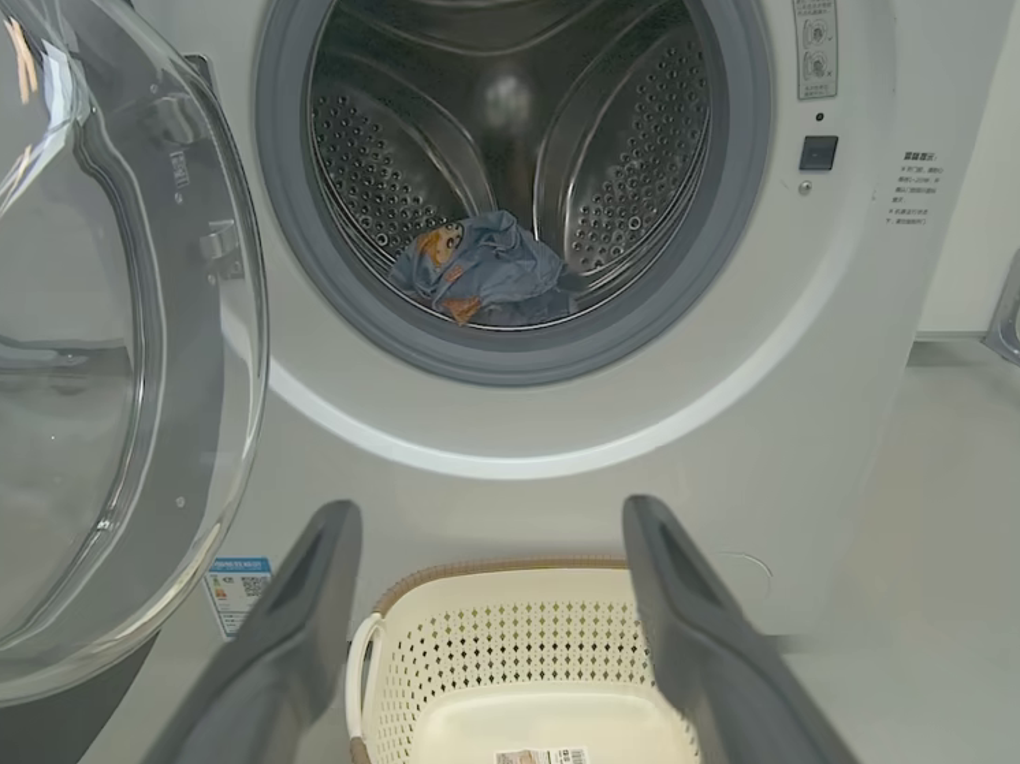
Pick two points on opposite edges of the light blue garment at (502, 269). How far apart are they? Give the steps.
Physical span ~ 11.1 cm
Endpoints: (400, 288), (560, 259)
Span in the image = sqrt((560 - 400)**2 + (288 - 259)**2) = 163 px
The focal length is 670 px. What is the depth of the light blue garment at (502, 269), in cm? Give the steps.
Depth = focal length * physical span / span in the image = 670 * 11.1 / 163 = 45.6 cm
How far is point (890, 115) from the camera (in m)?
0.386
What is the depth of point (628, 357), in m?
0.482
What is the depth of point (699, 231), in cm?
43.1
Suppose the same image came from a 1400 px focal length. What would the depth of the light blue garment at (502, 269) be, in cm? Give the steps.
Depth = focal length * physical span / span in the image = 1400 * 11.1 / 163 = 95.3 cm
